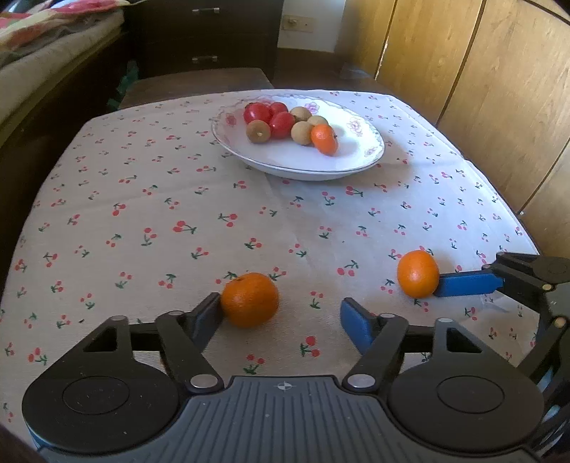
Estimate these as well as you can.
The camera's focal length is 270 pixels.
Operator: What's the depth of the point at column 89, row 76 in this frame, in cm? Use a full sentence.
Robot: Seen from the camera, the point at column 89, row 76 lies at a depth of 37.1 centimeters.
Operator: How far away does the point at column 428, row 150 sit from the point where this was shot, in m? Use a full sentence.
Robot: The depth of the point at column 428, row 150 is 0.328 meters.
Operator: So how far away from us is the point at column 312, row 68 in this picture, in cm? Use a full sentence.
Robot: The point at column 312, row 68 is at a depth of 123.5 centimeters.
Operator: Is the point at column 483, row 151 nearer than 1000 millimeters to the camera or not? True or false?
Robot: True.
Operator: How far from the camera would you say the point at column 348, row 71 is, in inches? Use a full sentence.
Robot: The distance between the lens and the point at column 348, row 71 is 45.0 inches.
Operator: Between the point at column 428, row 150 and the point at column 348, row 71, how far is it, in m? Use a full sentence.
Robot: As the crow flies, the point at column 348, row 71 to the point at column 428, row 150 is 1.109 meters.
